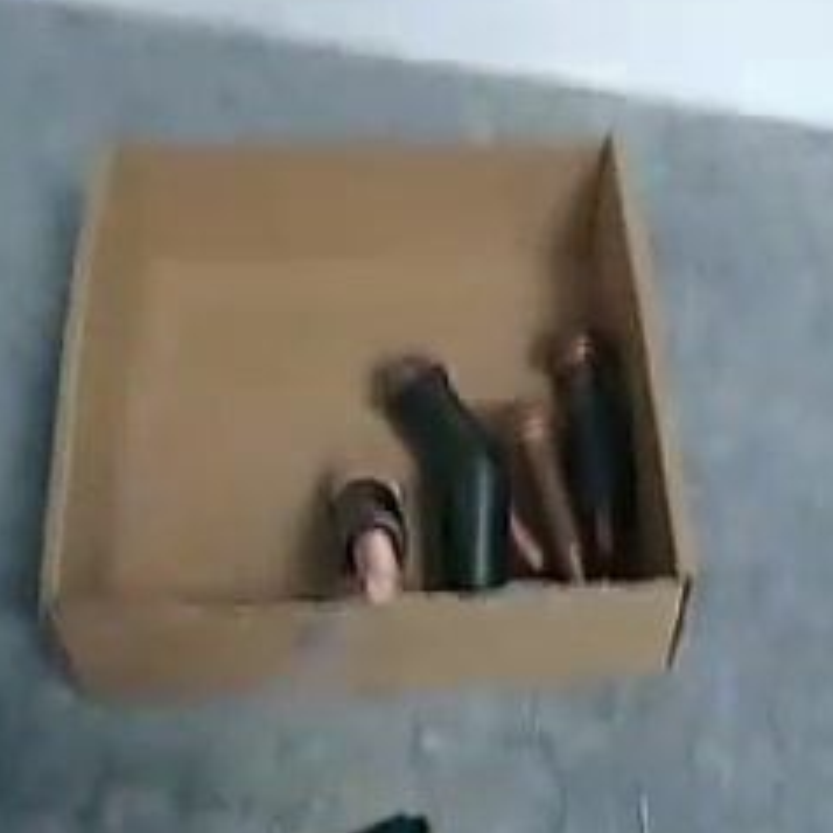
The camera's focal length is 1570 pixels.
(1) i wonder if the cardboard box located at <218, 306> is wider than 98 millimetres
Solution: Yep
